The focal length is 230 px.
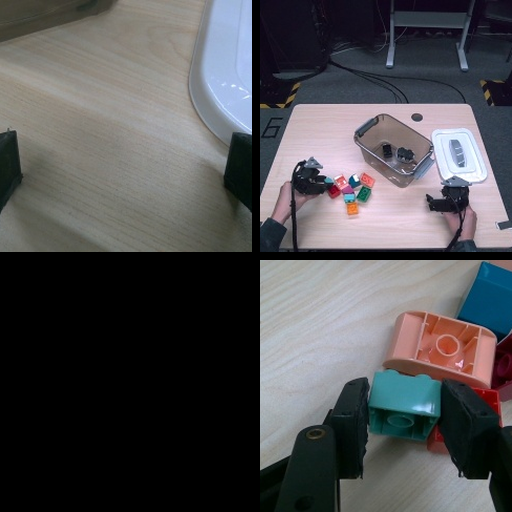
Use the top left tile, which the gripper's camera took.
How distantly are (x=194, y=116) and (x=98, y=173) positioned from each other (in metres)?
0.056

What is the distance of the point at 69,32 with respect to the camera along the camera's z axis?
0.139 metres

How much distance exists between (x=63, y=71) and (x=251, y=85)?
0.096 metres

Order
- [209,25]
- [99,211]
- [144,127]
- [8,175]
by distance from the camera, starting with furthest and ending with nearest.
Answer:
1. [209,25]
2. [144,127]
3. [99,211]
4. [8,175]

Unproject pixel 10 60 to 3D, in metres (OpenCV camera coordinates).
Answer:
(-0.067, -0.038, 0.125)

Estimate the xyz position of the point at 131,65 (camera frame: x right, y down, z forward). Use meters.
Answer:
(0.003, -0.034, 0.130)

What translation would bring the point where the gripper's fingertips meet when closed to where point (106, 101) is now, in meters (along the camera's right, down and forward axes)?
(-0.007, -0.019, 0.005)

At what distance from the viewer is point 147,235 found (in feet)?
0.295

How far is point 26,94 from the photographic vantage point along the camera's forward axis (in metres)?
0.115

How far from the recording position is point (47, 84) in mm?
119

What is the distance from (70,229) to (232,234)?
0.063 metres

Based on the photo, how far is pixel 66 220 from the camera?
0.089 meters

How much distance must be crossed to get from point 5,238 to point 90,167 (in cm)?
4.3

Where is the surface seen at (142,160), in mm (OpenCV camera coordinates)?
(7, 15, 105)

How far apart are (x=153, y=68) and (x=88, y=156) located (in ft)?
0.206

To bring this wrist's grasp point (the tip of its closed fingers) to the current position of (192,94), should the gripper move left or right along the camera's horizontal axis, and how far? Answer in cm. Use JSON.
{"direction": "right", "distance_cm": 3.7}

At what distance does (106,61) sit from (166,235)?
0.305 feet

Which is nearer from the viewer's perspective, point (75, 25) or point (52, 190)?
point (52, 190)

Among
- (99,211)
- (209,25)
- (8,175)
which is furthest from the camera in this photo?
(209,25)

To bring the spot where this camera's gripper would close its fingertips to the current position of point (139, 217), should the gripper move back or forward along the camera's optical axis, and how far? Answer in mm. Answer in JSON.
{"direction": "back", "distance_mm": 20}

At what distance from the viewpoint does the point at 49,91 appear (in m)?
0.117

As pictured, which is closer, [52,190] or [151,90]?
[52,190]

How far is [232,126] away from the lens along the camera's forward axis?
0.345 feet

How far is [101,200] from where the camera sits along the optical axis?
9.4cm

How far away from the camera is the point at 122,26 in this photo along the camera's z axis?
14.5 cm

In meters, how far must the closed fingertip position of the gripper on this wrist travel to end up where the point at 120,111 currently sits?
0.014

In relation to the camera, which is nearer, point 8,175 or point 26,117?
point 8,175
